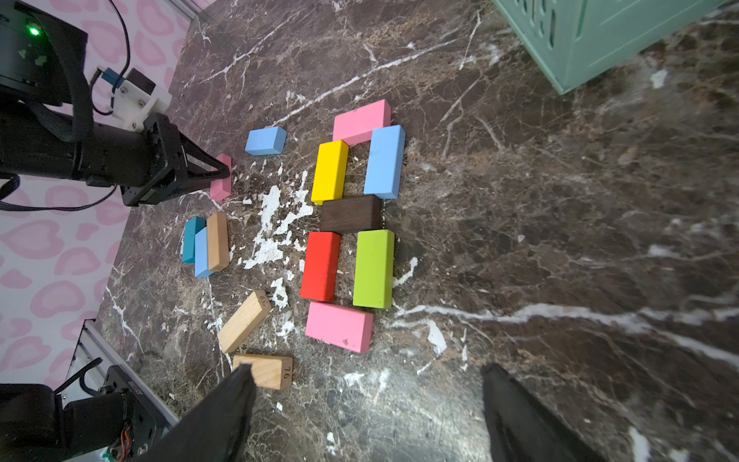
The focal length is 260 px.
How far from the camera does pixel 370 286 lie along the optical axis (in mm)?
215

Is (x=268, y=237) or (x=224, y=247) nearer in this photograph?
(x=268, y=237)

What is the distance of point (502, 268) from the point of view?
0.595ft

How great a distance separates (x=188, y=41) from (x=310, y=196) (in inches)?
24.59

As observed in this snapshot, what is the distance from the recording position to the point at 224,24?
52.9cm

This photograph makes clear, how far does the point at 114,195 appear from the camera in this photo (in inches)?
23.12

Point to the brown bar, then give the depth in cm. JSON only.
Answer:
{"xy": [350, 214], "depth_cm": 24.1}

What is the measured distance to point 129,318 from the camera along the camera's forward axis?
1.523 feet

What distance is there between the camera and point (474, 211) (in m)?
0.199

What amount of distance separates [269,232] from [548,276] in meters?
0.281

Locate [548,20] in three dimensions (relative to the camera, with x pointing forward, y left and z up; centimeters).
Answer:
(16.4, -11.5, 12.5)

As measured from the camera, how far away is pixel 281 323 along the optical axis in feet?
0.906

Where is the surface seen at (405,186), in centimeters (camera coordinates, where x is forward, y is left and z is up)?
(23.4, -3.5, 3.9)

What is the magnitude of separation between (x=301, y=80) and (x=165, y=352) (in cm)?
41.3

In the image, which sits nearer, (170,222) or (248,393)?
(248,393)

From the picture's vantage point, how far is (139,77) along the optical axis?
314 millimetres

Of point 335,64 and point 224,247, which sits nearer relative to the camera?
point 335,64

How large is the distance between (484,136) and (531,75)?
0.174ft
